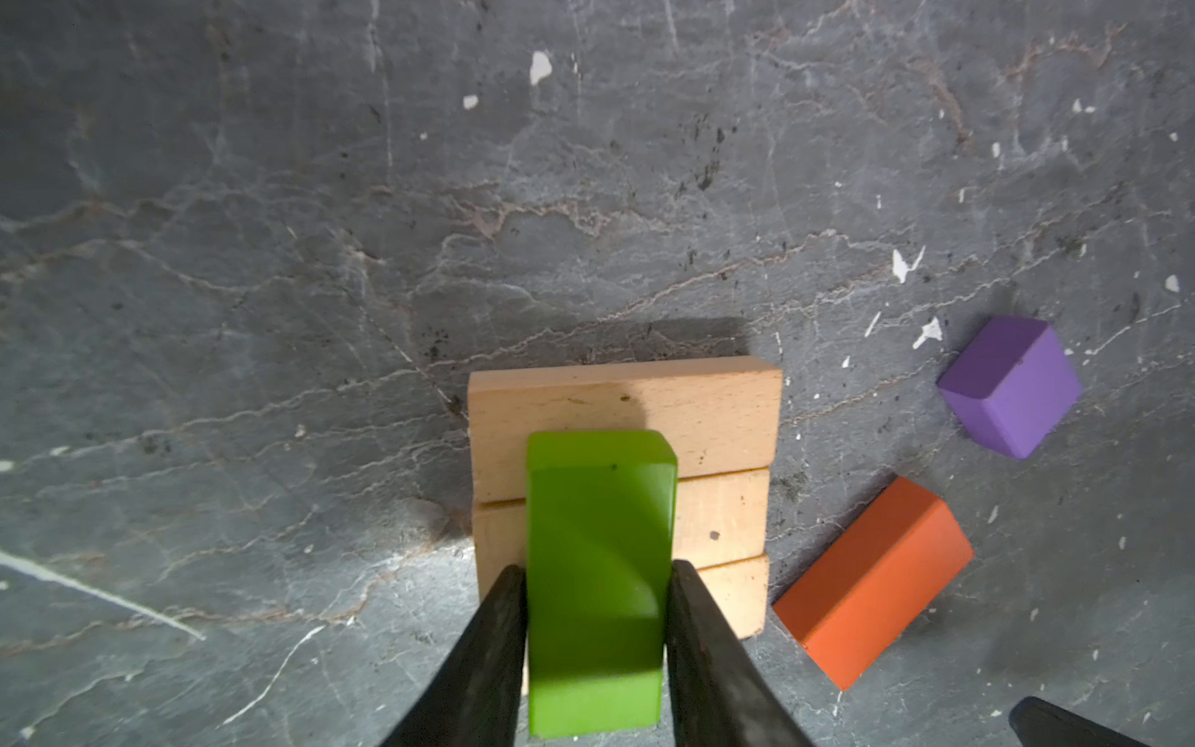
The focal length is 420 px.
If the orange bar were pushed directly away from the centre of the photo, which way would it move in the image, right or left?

right

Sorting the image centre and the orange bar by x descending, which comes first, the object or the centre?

the object

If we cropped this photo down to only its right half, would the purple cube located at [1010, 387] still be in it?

yes

